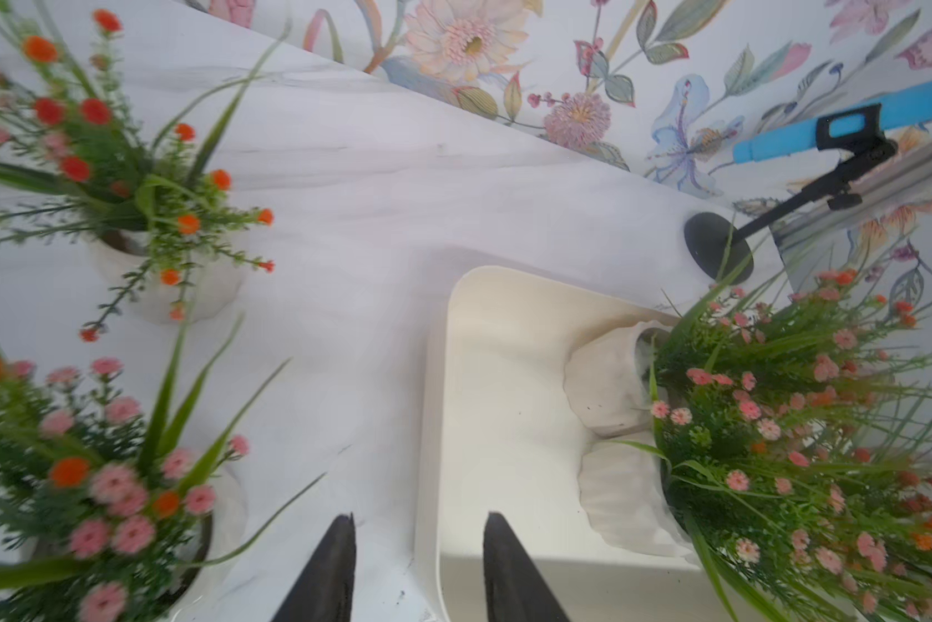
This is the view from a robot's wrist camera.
Question: Judging by the photo, are the gripper fingertips left of the boxed pots at pixel (615, 381) or right of it?
Answer: Left

Question: If the gripper wants to line up with the box at pixel (500, 357), which way should it move laterally?
Answer: Right

